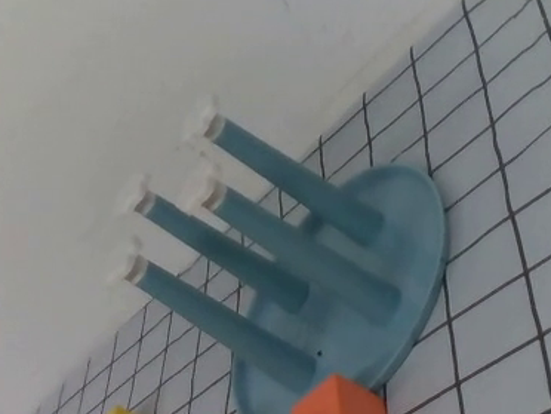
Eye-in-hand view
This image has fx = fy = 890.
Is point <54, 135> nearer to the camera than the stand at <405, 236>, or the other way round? The stand at <405, 236>.
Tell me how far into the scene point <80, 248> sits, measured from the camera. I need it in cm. 74.4 centimeters.
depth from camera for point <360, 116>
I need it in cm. 59.9 centimeters.
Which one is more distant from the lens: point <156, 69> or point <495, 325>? Point <156, 69>.
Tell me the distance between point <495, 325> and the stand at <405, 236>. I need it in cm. 9.4 centimeters.
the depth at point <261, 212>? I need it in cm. 43.3 centimeters.
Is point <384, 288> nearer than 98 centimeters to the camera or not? Yes.
